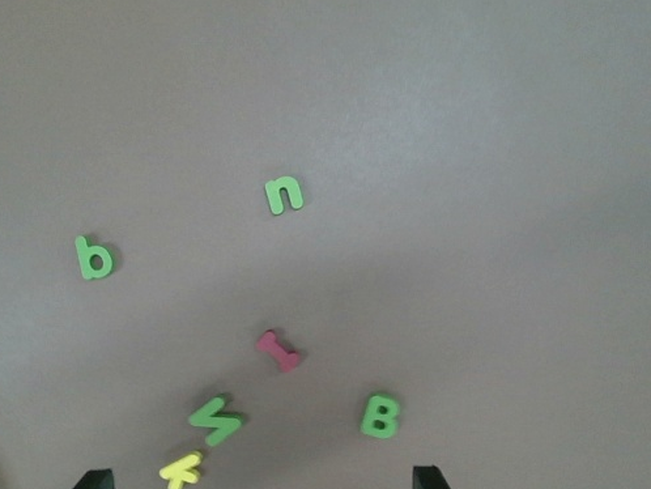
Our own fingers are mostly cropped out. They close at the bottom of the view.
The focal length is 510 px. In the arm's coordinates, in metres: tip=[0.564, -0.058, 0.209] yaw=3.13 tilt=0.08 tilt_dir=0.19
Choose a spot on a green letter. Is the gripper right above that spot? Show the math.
Green letter: pixel (381, 409)
Spot straight below the gripper: (304, 332)
Offset right in the image ~ 0.058 m
Offset up in the image ~ -0.059 m
Image right, in the arm's axes = (cos(yaw), sin(yaw)) = (cos(3.13), sin(3.13)) = (-1.000, 0.012)
Image up, in the arm's axes = (-sin(yaw), cos(yaw)) = (-0.012, -1.000)
Move = offset right * image right + offset up * image up = 0.058 * (-1.000, 0.012) + (-0.059) * (-0.012, -1.000) = (-0.057, 0.060) m
Target = tip + move = (0.564, -0.058) + (-0.057, 0.060) = (0.507, 0.002) m
Length of the move = sqrt((-0.057)**2 + 0.060**2) = 0.083 m
Lined up (within 0.02 m)? 0.083 >= 0.02, so no
